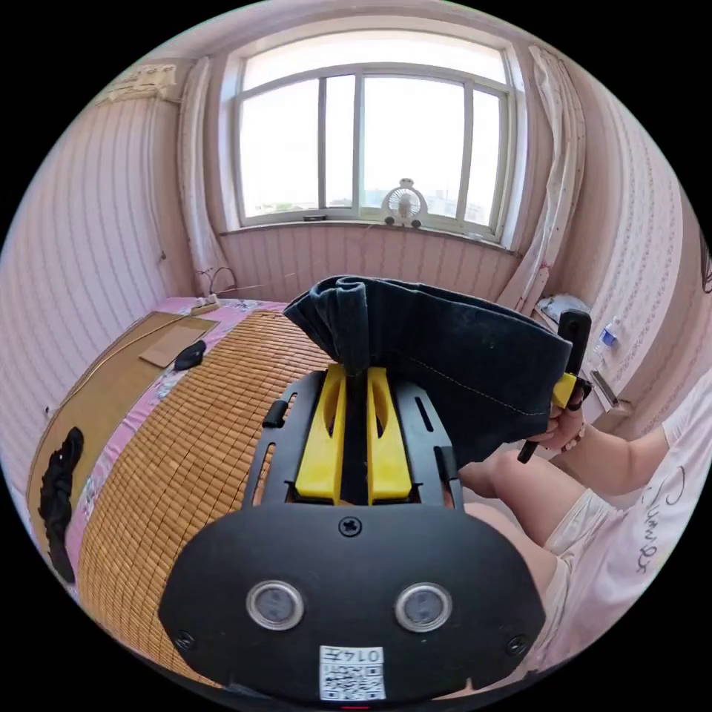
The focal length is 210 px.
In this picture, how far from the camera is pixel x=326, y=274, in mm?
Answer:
1626 millimeters.
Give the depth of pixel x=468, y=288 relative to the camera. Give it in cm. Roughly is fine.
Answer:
159 centimeters.
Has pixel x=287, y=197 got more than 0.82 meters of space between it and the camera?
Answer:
Yes.
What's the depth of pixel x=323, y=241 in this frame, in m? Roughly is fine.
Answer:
1.47 meters.
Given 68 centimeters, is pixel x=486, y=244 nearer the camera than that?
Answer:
No.
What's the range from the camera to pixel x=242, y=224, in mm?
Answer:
1521 millimeters.
